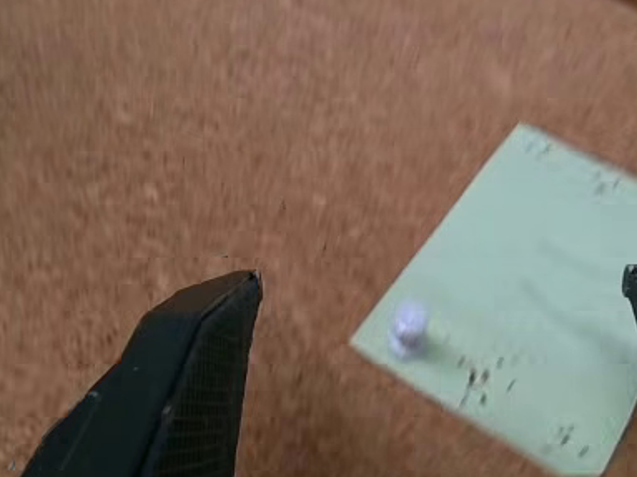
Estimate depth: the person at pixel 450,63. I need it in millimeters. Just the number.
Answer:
Not in the image
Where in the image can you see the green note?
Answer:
536,311
